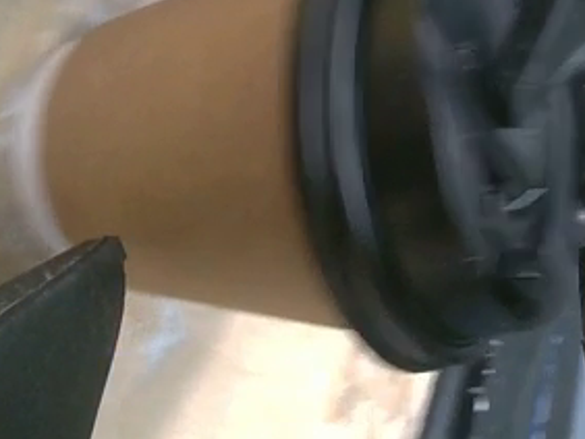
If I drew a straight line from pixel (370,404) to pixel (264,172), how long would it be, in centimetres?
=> Close to 18.8cm.
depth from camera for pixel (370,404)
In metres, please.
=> Somewhere near 0.299m.
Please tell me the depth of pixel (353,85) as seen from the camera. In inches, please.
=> 4.8in.
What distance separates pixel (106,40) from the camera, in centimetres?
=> Close to 17.4cm.
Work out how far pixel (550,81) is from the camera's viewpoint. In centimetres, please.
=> I'd estimate 14.9cm.
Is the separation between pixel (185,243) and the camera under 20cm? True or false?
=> true
